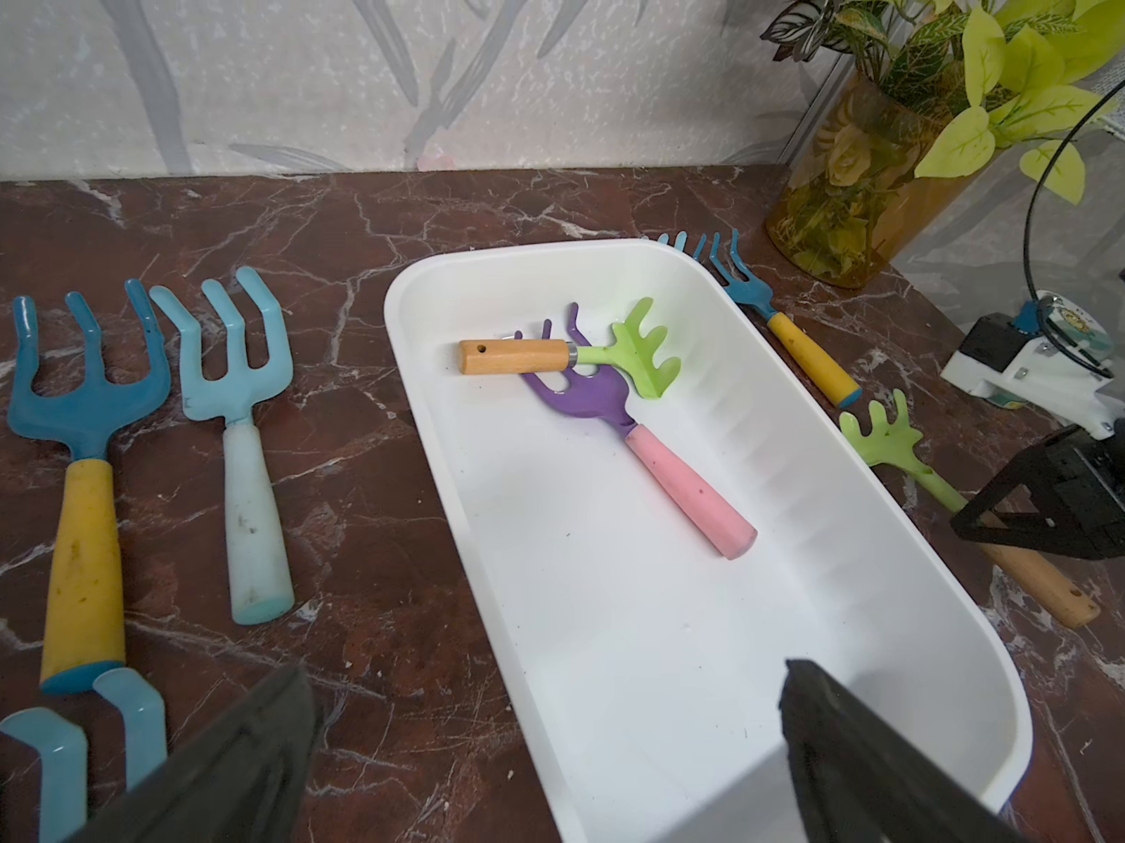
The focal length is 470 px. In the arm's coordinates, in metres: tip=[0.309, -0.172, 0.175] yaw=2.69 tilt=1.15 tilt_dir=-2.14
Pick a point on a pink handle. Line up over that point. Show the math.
Pink handle: pixel (714, 516)
Where the gripper would land: (460, 759)
Offset right in the image ≈ 0.145 m
Offset up in the image ≈ 0.119 m
Image right, in the arm's axes = (cos(yaw), sin(yaw)) = (cos(2.69), sin(2.69)) = (-0.900, 0.436)
Image up, in the arm's axes = (-sin(yaw), cos(yaw)) = (-0.436, -0.900)
Move = offset right * image right + offset up * image up = 0.145 * (-0.900, 0.436) + 0.119 * (-0.436, -0.900) = (-0.182, -0.044) m
Target = tip + move = (0.309, -0.172) + (-0.182, -0.044) = (0.127, -0.216) m
Distance to move = sqrt((-0.182)^2 + (-0.044)^2) = 0.187 m
Already lined up (within 0.02 m)? 0.187 >= 0.02, so no
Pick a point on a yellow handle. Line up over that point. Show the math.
Yellow handle: pixel (812, 358)
Where the gripper would land: (460, 759)
Offset right in the image ≈ 0.291 m
Offset up in the image ≈ 0.290 m
Image right, in the arm's axes = (cos(yaw), sin(yaw)) = (cos(2.69), sin(2.69)) = (-0.900, 0.436)
Image up, in the arm's axes = (-sin(yaw), cos(yaw)) = (-0.436, -0.900)
Move = offset right * image right + offset up * image up = 0.291 * (-0.900, 0.436) + 0.290 * (-0.436, -0.900) = (-0.388, -0.134) m
Target = tip + move = (0.309, -0.172) + (-0.388, -0.134) = (-0.079, -0.306) m
Distance to move = sqrt((-0.388)^2 + (-0.134)^2) = 0.410 m
Already lined up (within 0.02 m)? 0.410 >= 0.02, so no
